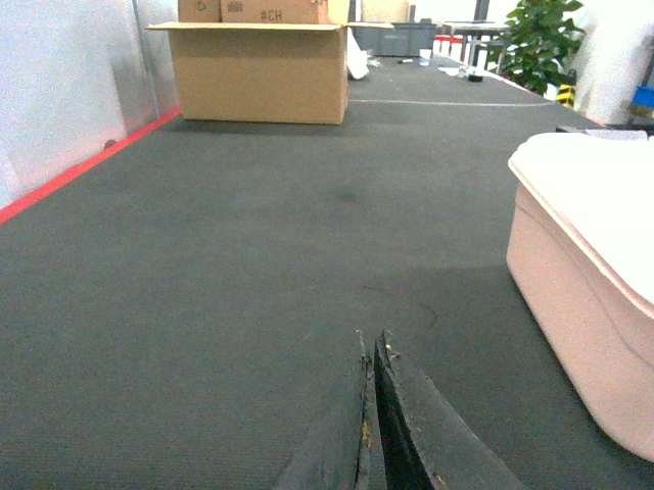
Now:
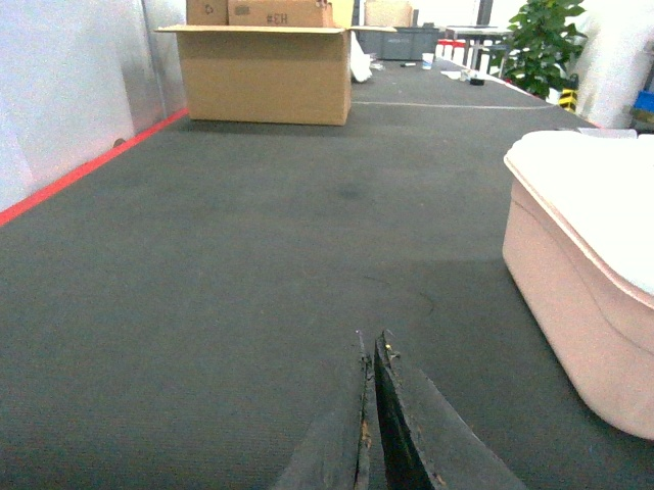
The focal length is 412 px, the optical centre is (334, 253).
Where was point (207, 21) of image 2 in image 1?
[200, 19]
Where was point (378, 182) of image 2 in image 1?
[376, 184]
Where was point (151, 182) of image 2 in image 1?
[142, 185]
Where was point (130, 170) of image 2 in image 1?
[121, 173]
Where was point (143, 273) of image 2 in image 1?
[132, 283]
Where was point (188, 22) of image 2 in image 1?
[180, 20]
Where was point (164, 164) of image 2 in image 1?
[155, 167]
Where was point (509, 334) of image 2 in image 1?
[514, 347]
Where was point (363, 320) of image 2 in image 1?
[361, 333]
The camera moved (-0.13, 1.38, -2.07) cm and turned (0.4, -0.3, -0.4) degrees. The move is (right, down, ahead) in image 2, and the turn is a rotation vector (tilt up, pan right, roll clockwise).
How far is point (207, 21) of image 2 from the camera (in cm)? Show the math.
Same point in image 1: (200, 19)
Lens distortion: small
With the camera's turn undone = (200, 19) rotated by (-0.4, 0.3, 0.4) degrees = (205, 22)
Disparity in x = 205 − 207 = -2 px, too small to triangulate
Estimated depth ≈ 111.4 cm
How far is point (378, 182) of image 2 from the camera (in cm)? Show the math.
Same point in image 1: (376, 184)
Lens distortion: small
With the camera's turn undone = (376, 184) rotated by (-0.4, 0.3, 0.4) degrees = (379, 187)
Disparity in y = 187 − 182 = 5 px, too small to triangulate
Estimated depth ≈ 79.4 cm
